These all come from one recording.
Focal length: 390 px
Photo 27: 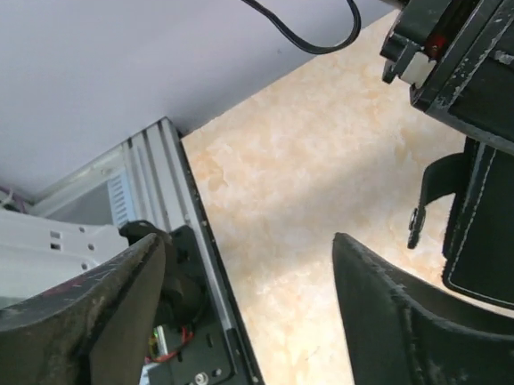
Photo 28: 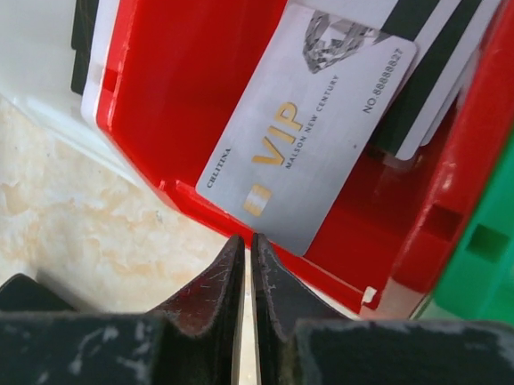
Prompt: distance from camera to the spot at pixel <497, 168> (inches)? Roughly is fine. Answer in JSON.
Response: {"result_in": 3}

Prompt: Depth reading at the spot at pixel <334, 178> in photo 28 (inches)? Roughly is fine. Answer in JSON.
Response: {"result_in": 5}

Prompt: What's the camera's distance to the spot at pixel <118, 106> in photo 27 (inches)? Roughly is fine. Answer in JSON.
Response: {"result_in": 23}

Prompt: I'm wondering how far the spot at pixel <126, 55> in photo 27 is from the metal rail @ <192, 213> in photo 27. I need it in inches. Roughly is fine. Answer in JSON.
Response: {"result_in": 9}

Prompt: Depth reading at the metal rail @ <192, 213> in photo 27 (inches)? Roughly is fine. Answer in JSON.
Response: {"result_in": 21}

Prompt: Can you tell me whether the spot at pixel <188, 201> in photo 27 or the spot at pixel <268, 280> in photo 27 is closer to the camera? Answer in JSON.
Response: {"result": "spot at pixel <268, 280> in photo 27"}

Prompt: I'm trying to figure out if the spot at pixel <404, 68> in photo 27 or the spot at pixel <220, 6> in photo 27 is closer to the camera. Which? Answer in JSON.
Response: {"result": "spot at pixel <404, 68> in photo 27"}

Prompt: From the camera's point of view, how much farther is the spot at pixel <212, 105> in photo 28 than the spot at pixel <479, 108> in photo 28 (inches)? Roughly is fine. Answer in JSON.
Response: {"result_in": 4}

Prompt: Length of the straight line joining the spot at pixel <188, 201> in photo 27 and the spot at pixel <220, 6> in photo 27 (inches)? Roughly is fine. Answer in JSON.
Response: {"result_in": 11}

